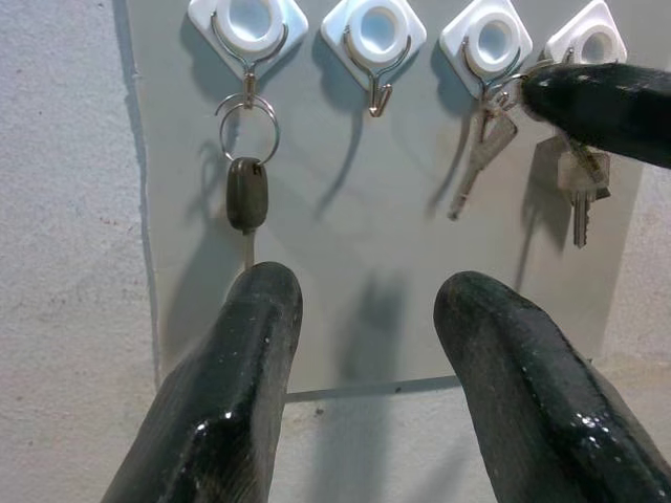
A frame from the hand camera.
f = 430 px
Measure how far point x=388, y=478 and point x=346, y=234 are from each other. (in centimetres)
=> Around 18.0 centimetres.
What's the depth of point x=402, y=269 in this frame? (in centimetres)
=> Around 24.3 centimetres.
Point x=402, y=269 and point x=36, y=395: distance? (in centimetres)
=> Around 20.5 centimetres.
Along the viewing direction, how far away is point x=495, y=74? (in centimetres)
=> Around 21.9 centimetres.
How far off is point x=495, y=74 from point x=418, y=254? (in centimetres)
=> Around 10.2 centimetres.
is the camera less than 10 centimetres away from point x=333, y=196
Write 1 for yes and 0 for no.
=> 0
Need to know the nearer one: point x=418, y=254 or point x=388, y=478.
=> Point x=418, y=254.
Tell me the distance from the viewpoint to point x=36, y=395. (in centimetres)
=> Around 21.9 centimetres.
